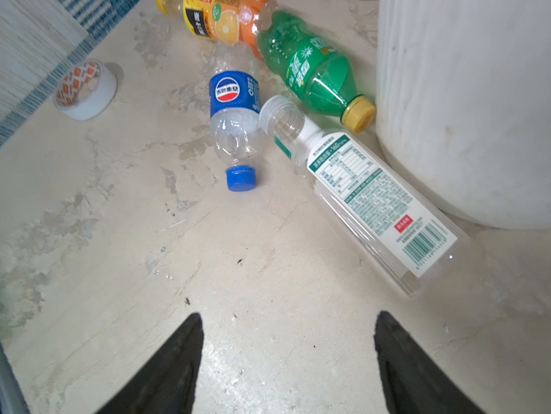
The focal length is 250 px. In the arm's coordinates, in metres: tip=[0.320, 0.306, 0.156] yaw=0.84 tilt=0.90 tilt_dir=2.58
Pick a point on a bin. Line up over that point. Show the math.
Bin: pixel (510, 90)
Going straight down, the gripper lands at: (318, 318)
Error right in the picture ~ 0.093 m
Error up in the picture ~ 0.081 m
Picture right, in the arm's axes = (cos(yaw), sin(yaw)) = (cos(0.84), sin(0.84)) = (0.667, 0.745)
Picture up, in the arm's axes = (-sin(yaw), cos(yaw)) = (-0.745, 0.667)
Move = error right * picture right + error up * picture up = 0.093 * (0.667, 0.745) + 0.081 * (-0.745, 0.667) = (0.002, 0.123) m
New position = tip + move = (0.320, 0.306) + (0.002, 0.123) = (0.322, 0.429) m
Length of the move = sqrt(0.002**2 + 0.123**2) = 0.123 m
Lined up before moving (within 0.02 m)? 0.123 >= 0.02, so no
